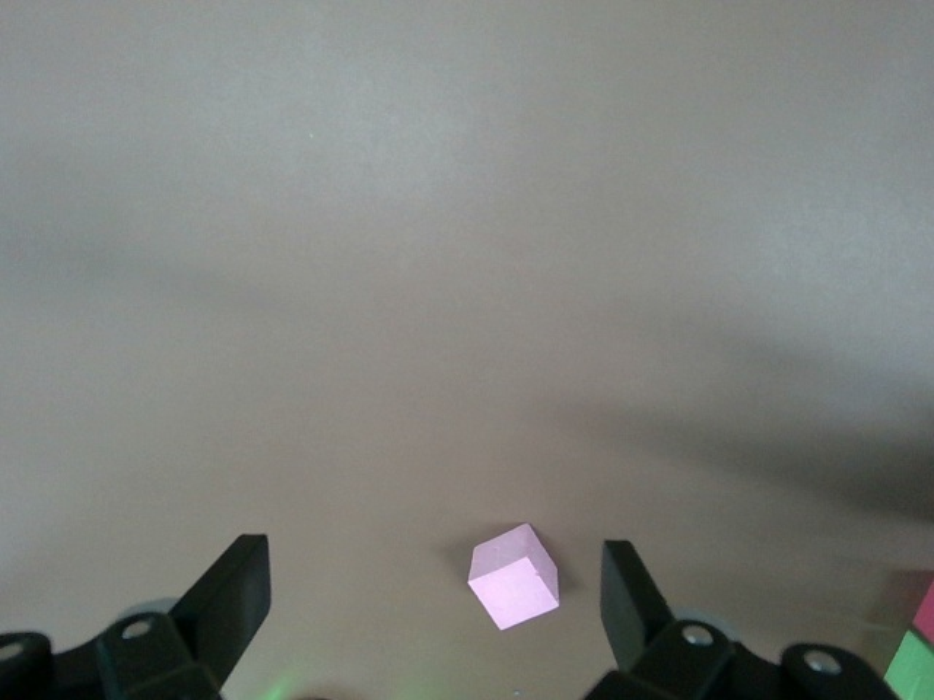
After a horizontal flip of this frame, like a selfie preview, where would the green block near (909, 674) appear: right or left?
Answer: left
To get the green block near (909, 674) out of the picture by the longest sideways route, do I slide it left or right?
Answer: left
